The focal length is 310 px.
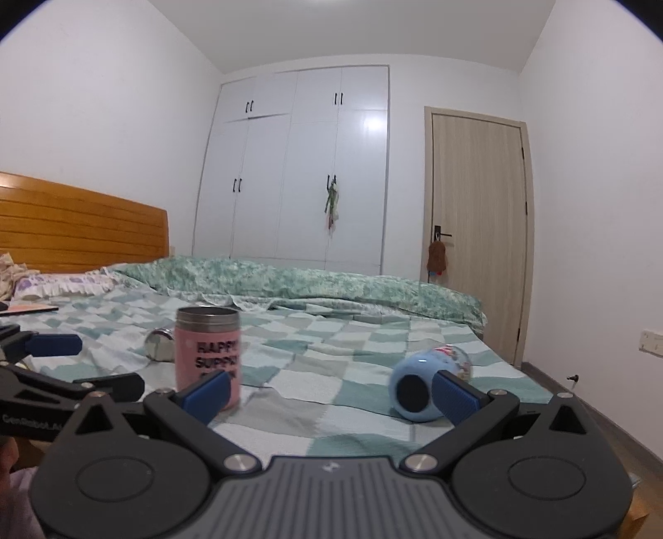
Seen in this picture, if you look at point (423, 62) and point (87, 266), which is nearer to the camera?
point (87, 266)

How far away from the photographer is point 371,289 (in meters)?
1.157

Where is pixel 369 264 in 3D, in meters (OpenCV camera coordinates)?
(0.252, -0.252, 2.297)

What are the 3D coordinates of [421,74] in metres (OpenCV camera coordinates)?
(0.756, -1.963, 2.101)

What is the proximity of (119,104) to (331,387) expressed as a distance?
231.2 cm

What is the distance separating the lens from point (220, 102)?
97.93 inches

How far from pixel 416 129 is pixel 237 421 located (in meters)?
2.494

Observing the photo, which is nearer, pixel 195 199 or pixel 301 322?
pixel 301 322

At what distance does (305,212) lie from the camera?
237.1 centimetres

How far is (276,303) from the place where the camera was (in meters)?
1.137

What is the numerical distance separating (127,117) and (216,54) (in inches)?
51.01

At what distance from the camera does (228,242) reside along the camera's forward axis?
2522 millimetres

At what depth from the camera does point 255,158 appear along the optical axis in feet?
7.985

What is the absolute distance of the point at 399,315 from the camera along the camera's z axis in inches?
42.47

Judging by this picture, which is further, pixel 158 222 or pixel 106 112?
pixel 158 222

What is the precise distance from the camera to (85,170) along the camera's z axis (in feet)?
4.340

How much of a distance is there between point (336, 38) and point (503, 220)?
212.2 cm

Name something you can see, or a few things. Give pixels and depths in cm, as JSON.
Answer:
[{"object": "blue cup", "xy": [419, 387], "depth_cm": 31.8}, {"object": "green quilt", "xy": [311, 285], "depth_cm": 120.0}, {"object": "wooden headboard", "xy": [78, 228], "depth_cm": 129.5}]
